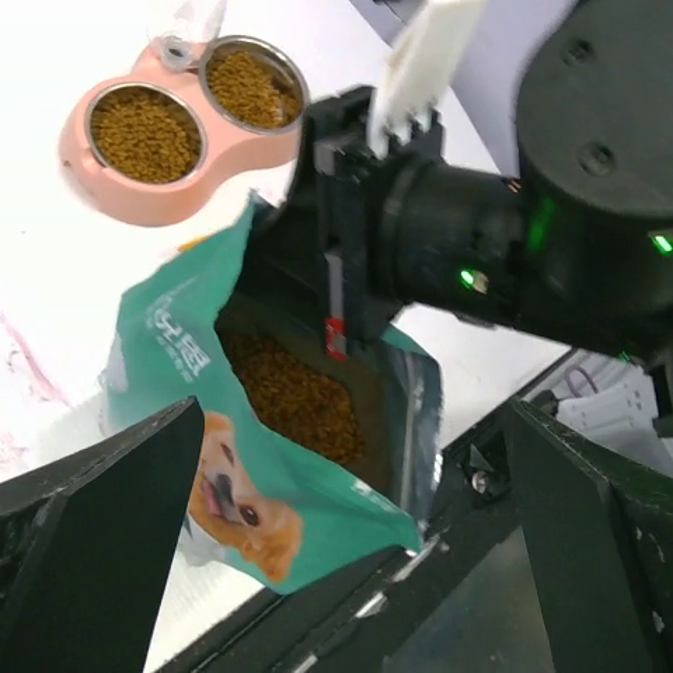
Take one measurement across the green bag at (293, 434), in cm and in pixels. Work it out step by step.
True size ≈ 18.6 cm
Edges: (168, 262), (377, 549)
Apparent size = √((377 - 168)² + (549 - 262)²) = 355 px
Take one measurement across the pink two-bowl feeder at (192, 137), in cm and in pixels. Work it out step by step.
True size ≈ 16.2 cm
Edges: (144, 51), (219, 185)
Apparent size = √((219 - 144)² + (185 - 51)²) = 154 px
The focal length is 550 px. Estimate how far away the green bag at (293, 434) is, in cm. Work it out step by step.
Depth = focal length · true size / apparent size = 550 · 18.6 / 355 = 28.8 cm
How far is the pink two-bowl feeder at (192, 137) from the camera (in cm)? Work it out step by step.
Depth = focal length · true size / apparent size = 550 · 16.2 / 154 = 57.9 cm
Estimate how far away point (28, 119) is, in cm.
57.0
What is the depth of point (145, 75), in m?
0.591
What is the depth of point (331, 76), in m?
0.783
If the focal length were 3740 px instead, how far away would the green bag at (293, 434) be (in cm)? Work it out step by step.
Depth = focal length · true size / apparent size = 3740 · 18.6 / 355 = 196.0 cm
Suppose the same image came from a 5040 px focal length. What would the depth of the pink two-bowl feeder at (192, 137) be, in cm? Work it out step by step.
Depth = focal length · true size / apparent size = 5040 · 16.2 / 154 = 530.2 cm
